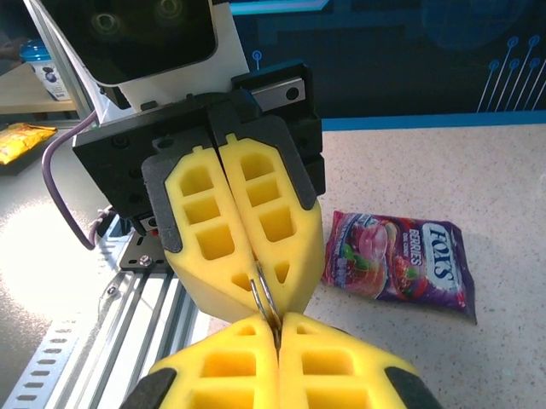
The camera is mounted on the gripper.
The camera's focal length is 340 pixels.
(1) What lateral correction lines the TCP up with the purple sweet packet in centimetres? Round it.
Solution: right: 14
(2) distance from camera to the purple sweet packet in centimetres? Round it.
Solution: 37
